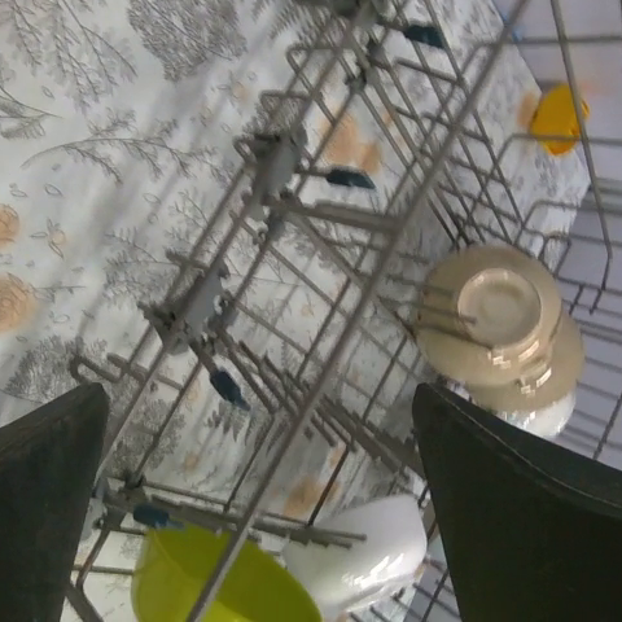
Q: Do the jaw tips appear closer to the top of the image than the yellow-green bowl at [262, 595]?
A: yes
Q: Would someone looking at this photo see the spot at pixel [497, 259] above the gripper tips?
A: yes
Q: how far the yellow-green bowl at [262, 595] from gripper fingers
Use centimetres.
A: 22.7 centimetres
